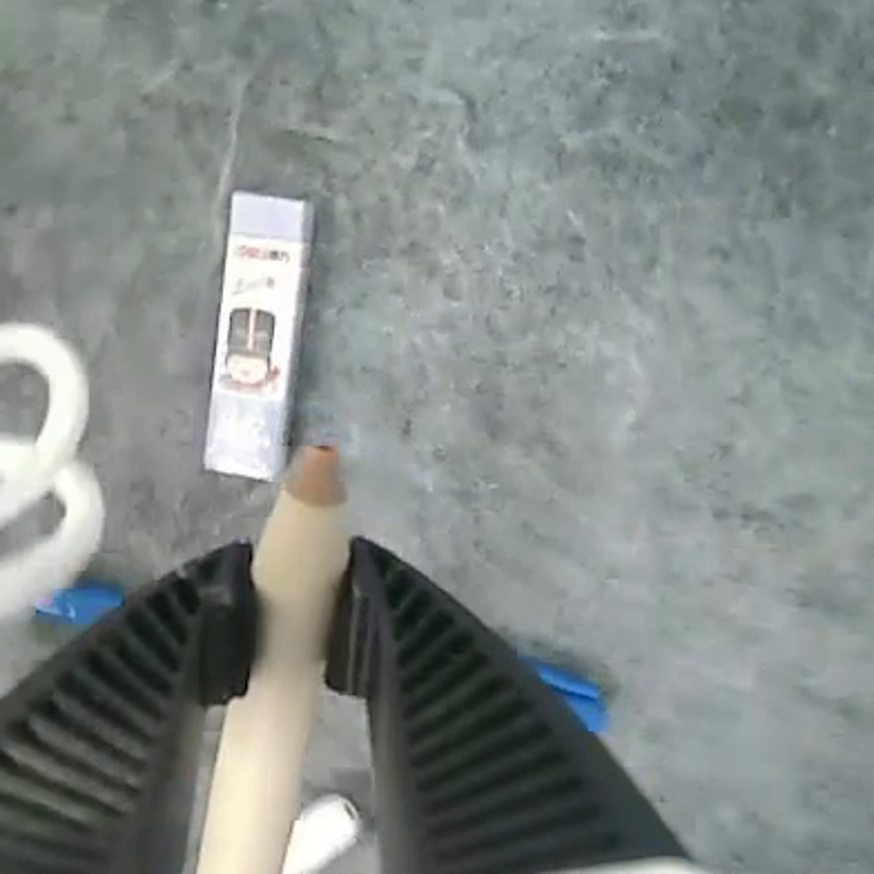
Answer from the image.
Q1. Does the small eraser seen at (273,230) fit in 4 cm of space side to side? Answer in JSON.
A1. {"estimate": true}

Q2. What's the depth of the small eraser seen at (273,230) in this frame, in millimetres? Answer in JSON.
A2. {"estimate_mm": 212}

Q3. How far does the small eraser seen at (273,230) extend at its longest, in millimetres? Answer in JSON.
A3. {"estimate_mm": 61}

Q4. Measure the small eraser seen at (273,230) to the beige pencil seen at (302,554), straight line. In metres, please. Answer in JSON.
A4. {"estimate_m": 0.103}

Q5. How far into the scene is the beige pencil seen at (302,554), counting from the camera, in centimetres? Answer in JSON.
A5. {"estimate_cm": 12.7}

